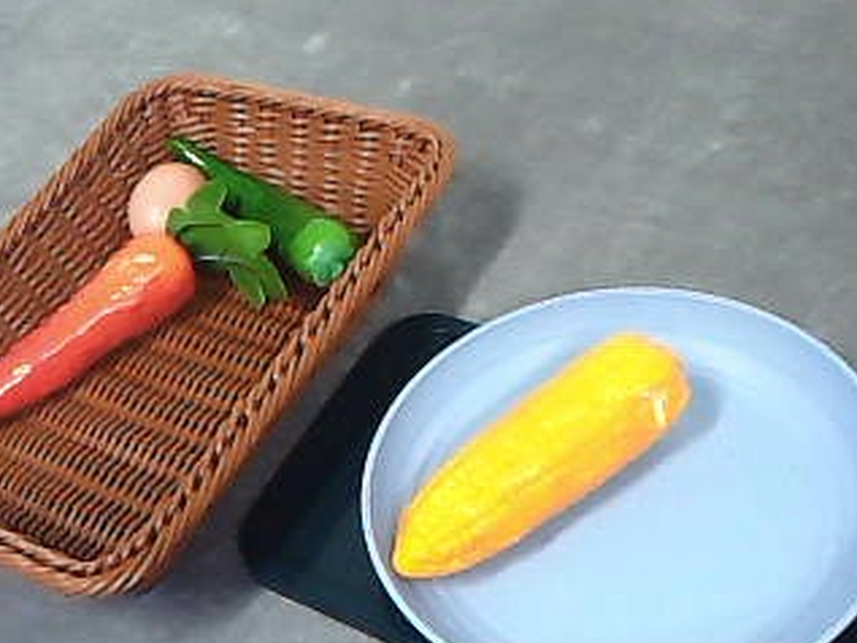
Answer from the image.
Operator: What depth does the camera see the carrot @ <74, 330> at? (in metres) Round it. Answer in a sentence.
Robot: The distance from the camera to the carrot @ <74, 330> is 0.57 m.
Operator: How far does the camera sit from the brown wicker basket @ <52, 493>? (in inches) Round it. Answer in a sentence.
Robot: The brown wicker basket @ <52, 493> has a depth from the camera of 22 in.
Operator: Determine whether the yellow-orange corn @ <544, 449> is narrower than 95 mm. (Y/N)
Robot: Y
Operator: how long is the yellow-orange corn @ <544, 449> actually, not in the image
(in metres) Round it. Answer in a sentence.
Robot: The true length of the yellow-orange corn @ <544, 449>, not its pixel size, is 0.14 m.
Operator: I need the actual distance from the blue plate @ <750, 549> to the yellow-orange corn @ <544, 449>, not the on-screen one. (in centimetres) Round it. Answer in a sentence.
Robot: The blue plate @ <750, 549> and the yellow-orange corn @ <544, 449> sit about 8 cm from each other.
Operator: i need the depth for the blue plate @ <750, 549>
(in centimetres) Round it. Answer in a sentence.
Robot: Looking through the camera, the blue plate @ <750, 549> is about 46 cm away.
